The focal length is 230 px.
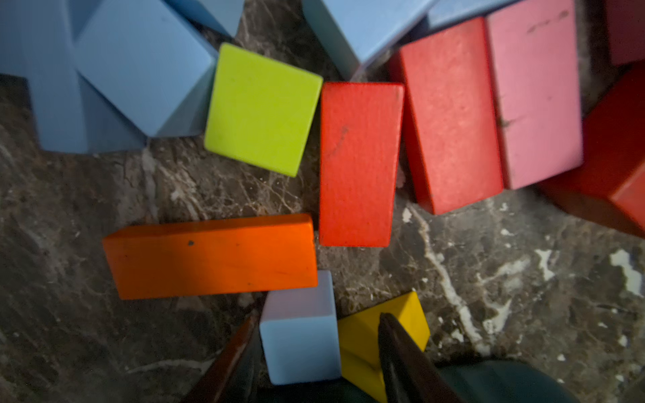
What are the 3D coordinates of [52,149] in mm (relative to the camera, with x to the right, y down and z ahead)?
(-87, -14, 74)

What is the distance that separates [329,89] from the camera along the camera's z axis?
0.081 metres

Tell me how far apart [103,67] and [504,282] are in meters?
0.184

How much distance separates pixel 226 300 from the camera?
11.9 cm

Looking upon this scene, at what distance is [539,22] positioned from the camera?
75mm

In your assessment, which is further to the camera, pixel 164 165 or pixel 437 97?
pixel 164 165

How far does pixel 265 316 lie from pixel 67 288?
112 mm

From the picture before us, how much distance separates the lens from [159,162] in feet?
0.332

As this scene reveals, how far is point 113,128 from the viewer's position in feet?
0.268

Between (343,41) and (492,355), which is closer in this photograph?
(343,41)

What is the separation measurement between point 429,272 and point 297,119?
98 millimetres

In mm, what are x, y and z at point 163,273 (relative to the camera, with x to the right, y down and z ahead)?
(-67, 32, 99)

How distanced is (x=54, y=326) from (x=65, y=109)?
123mm

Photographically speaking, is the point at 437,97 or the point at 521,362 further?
the point at 521,362

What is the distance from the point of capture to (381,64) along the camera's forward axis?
9.2cm

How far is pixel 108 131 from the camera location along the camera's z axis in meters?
0.080

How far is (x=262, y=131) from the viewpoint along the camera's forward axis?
0.070 m
